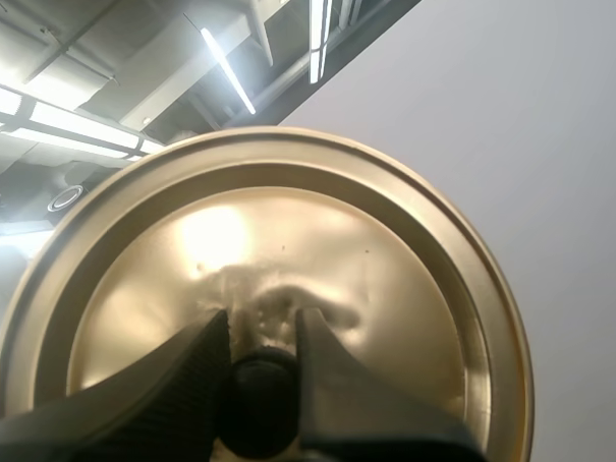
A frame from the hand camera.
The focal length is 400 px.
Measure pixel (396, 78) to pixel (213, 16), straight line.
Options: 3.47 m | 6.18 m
3.47 m
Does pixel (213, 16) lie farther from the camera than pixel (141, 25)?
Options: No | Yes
Yes
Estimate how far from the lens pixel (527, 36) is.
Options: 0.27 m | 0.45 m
0.45 m
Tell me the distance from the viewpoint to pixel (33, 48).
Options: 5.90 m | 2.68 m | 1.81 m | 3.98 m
1.81 m
